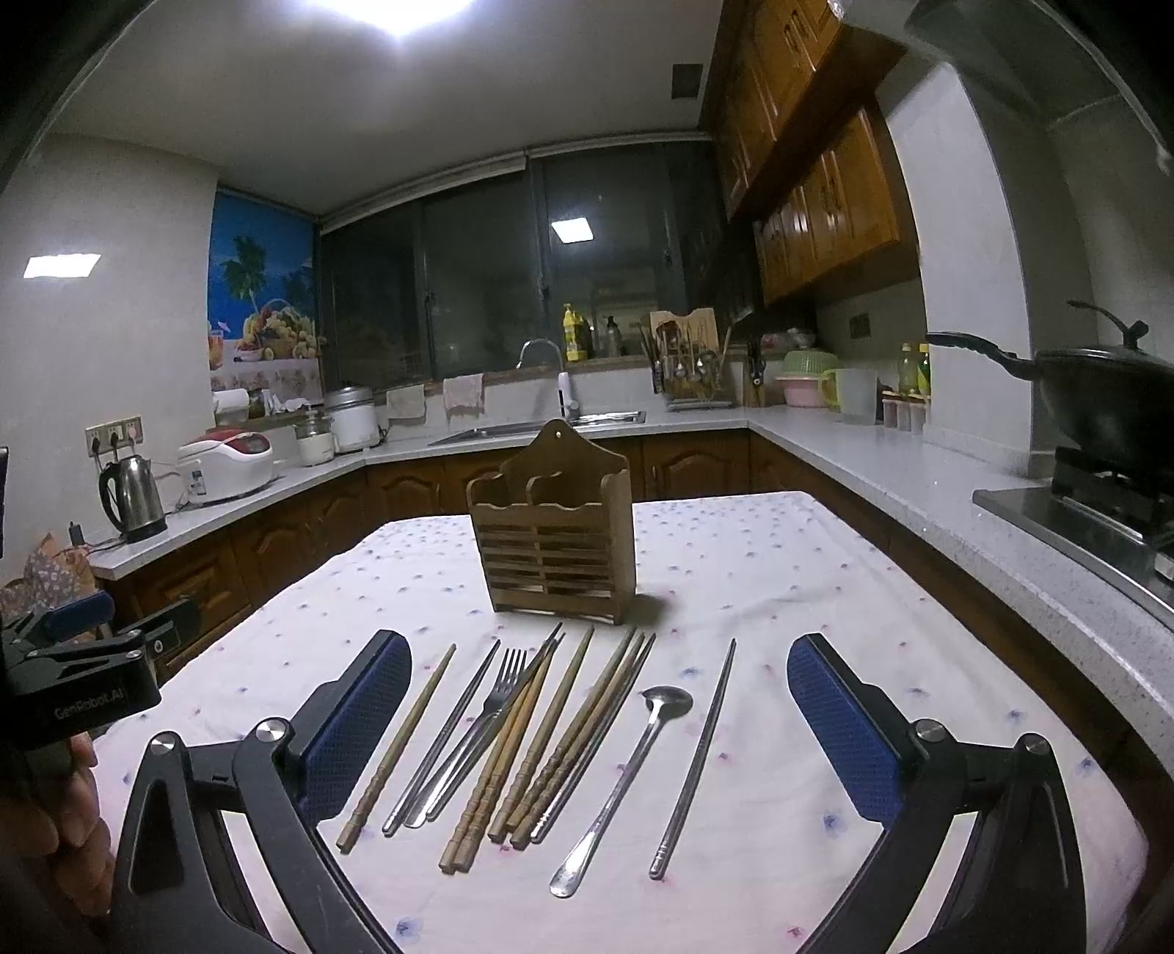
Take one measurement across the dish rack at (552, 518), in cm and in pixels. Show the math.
Physical span ≈ 18.8 cm
Edges: (544, 425), (556, 614)
Apparent span = √((556 - 544)² + (614 - 425)²) = 189 px
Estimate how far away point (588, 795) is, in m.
0.220
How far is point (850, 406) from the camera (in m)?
1.104
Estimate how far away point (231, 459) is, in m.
1.002
